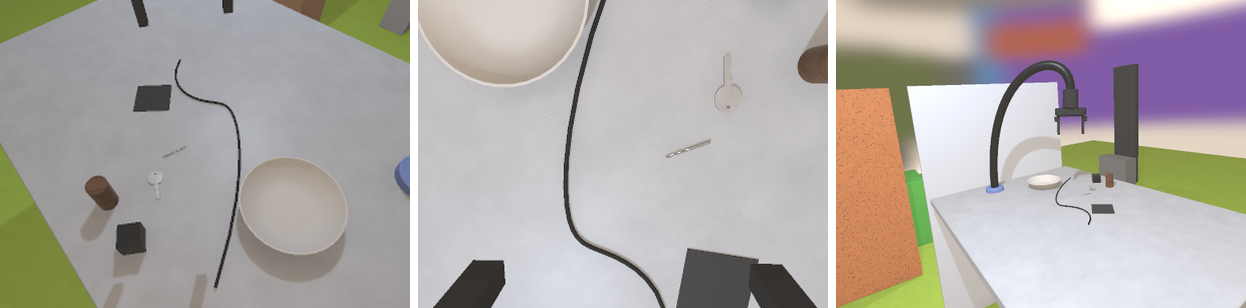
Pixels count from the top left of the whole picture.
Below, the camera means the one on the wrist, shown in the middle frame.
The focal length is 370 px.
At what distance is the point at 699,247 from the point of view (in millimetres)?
435

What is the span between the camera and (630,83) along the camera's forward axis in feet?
1.33

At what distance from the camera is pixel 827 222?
42.1 centimetres

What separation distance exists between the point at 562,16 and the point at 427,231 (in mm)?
297

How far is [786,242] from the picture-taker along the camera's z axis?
0.43m

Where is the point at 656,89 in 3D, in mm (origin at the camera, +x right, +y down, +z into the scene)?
(36, -69, 404)

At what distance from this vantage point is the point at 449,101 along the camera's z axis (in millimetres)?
419

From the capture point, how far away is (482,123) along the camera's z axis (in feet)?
1.38

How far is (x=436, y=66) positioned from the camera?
41.3 centimetres

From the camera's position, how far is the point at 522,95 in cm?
41.3

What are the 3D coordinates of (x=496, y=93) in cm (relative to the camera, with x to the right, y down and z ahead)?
(-13.9, -6.7, 41.5)

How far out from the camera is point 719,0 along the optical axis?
38.5 centimetres

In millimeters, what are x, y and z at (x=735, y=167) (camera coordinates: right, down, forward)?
(124, 15, 415)
